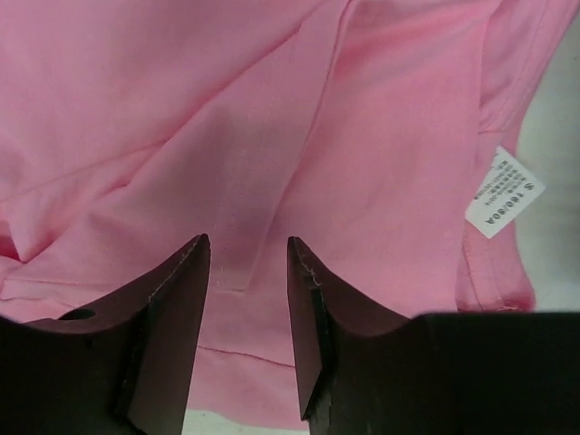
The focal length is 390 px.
(1) Would you need to add to the cloth at pixel (141, 105)'s x-coordinate to reach the centre's x?
Solution: yes
(2) A card covers exactly one half of the image, left or right. Which half must it be if the part of the cloth at pixel (141, 105) is hidden?
Solution: left
